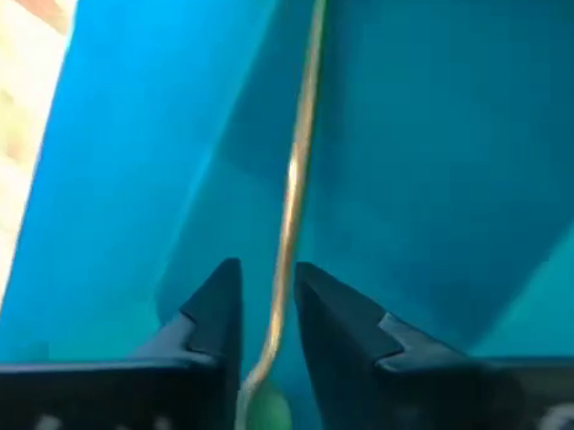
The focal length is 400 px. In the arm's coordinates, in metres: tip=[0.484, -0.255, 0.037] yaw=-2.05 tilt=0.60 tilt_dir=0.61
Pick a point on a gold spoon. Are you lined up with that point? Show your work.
Gold spoon: at (293, 181)
Where the gripper would land if lowered vertically: (317, 255)
Gap right in the picture ≈ -0.005 m
Gap up in the picture ≈ 0.025 m
Picture right, in the arm's axes = (cos(yaw), sin(yaw)) = (cos(-2.05), sin(-2.05)) = (-0.461, -0.887)
Picture up, in the arm's axes = (-sin(yaw), cos(yaw)) = (0.887, -0.461)
Move = gap right × picture right + gap up × picture up = -0.005 × (-0.461, -0.887) + 0.025 × (0.887, -0.461) = (0.024, -0.007) m
New position = tip + move = (0.484, -0.255) + (0.024, -0.007) = (0.508, -0.262) m
Distance to move = √(0.024² + (-0.007)²) = 0.025 m
Lined up (within 0.02 m)? 0.025 ≥ 0.02, so no
